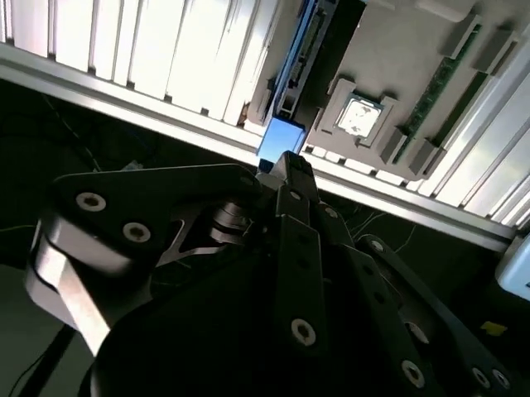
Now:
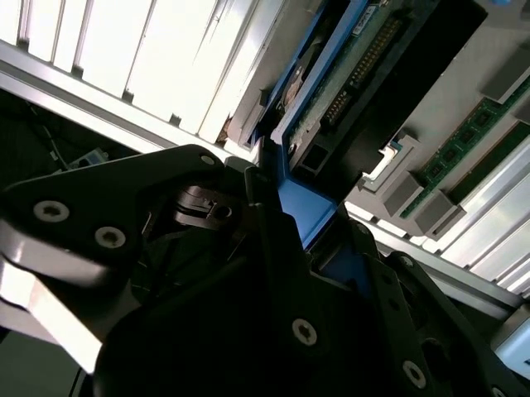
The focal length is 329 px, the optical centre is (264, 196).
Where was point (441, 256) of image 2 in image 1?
[436, 199]
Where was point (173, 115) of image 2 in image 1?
[203, 108]
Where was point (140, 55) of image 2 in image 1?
[174, 64]
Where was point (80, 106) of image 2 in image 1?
[134, 110]
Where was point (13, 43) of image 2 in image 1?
[85, 70]
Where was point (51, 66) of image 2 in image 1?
[112, 83]
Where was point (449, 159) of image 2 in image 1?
[423, 110]
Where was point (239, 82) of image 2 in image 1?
[250, 74]
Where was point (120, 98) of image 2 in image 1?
[162, 100]
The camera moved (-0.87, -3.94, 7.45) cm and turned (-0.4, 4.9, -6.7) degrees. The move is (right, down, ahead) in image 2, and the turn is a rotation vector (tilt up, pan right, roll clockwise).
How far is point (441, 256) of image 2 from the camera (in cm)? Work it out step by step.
In image 1: (436, 199)
Lens distortion: small
Without the rotation = (436, 199) rotated by (0.4, -4.9, 6.7) degrees = (400, 214)
Disparity in y = 214 - 256 = -42 px
Pixels from centre = 214 - 196 = 18 px
Depth = (focal length * move down - pixels from centre * move ahead) / disparity = (329 * (-3.94) - 18 * 7.45) / (-42) = (-1296.26 - 134.1) / (-42) = -1430.36 / (-42) = 34.1 cm
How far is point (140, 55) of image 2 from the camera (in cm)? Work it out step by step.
In image 1: (174, 64)
Lens distortion: small
Without the rotation = (174, 64) rotated by (0.4, -4.9, 6.7) degrees = (160, 46)
Disparity in x = 160 - 140 = 20 px
Pixels from centre = 160 - 264 = -104 px
Depth = (focal length * move right - pixels from centre * move ahead) / disparity = (329 * (-0.87) - (-104) * 7.45) / 20 = (-286.23 - (-774.8)) / 20 = 488.57 / 20 = 24.4 cm
